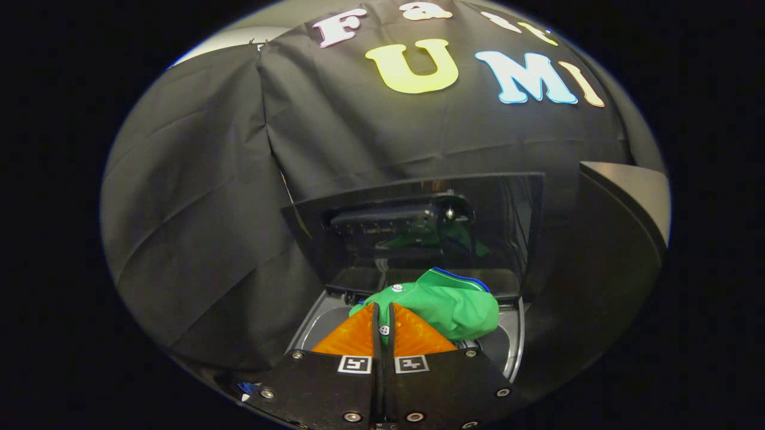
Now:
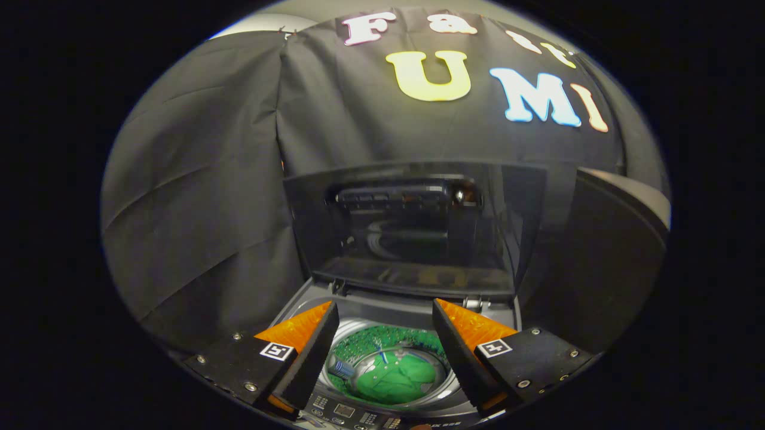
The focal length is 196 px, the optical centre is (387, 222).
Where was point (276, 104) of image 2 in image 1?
[264, 118]
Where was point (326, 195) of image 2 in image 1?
[322, 220]
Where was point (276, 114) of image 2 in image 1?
[267, 129]
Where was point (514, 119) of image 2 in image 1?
[509, 101]
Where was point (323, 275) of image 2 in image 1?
[334, 287]
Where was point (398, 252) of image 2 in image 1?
[402, 263]
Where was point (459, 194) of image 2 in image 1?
[449, 212]
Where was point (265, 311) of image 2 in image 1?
[289, 319]
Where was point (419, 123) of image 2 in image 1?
[412, 118]
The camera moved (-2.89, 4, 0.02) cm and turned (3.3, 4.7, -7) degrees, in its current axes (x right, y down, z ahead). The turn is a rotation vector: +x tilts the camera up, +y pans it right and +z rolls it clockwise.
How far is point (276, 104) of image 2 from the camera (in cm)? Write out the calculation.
Match in image 1: (264, 118)
Lens distortion: too large to triangulate
Estimated depth ≈ 54.0 cm
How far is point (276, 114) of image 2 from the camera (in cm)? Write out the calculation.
Match in image 1: (267, 129)
Lens distortion: too large to triangulate
Estimated depth ≈ 55.5 cm
